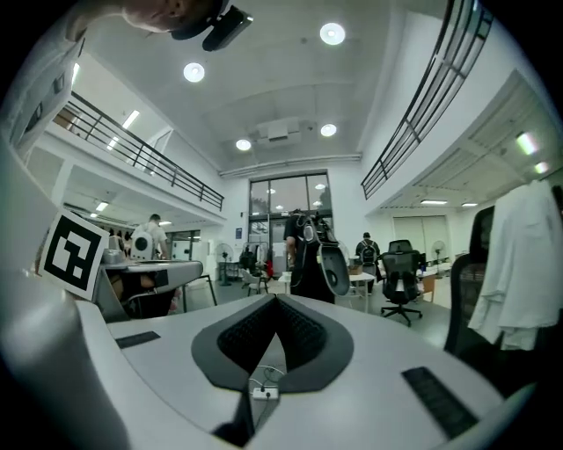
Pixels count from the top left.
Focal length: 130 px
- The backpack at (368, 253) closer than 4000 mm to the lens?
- yes
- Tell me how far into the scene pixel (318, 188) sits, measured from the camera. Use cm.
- I'd estimate 533.8 cm.
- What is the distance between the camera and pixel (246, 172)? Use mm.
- Roughly 5660 mm from the viewpoint.
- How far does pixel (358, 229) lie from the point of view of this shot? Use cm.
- Roughly 444.7 cm from the viewpoint.
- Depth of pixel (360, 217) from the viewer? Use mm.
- 4503 mm from the camera.
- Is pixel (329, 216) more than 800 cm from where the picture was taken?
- no
